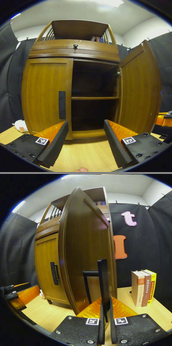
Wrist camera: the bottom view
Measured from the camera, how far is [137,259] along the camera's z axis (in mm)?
751

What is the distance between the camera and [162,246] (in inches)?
23.45

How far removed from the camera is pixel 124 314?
62mm

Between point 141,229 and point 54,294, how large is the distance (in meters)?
1.221

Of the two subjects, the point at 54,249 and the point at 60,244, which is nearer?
the point at 60,244

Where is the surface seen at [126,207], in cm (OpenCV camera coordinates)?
(53.0, -91.6, 76.8)

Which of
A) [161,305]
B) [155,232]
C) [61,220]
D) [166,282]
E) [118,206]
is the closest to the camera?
[61,220]

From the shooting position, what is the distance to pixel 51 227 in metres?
0.465

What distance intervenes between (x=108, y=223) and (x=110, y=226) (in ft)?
0.103

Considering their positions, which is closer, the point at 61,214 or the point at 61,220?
the point at 61,220

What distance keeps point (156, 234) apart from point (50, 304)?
1543 mm

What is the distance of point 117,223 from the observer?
31.93 inches

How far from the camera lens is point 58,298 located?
0.484 metres

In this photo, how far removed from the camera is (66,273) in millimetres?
117

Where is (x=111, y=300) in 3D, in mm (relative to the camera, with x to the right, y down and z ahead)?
(39, 80, 109)

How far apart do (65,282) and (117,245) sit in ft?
2.708

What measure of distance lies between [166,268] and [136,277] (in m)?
0.679

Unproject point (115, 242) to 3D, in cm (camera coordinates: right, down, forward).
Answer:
(33.6, -23.4, 81.0)

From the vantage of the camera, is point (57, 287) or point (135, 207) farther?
point (135, 207)

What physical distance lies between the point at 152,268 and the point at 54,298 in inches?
44.03

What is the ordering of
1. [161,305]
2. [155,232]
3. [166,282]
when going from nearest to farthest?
1. [161,305]
2. [166,282]
3. [155,232]

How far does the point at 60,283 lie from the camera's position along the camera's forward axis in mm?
449

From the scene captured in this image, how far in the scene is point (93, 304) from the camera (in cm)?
10.3
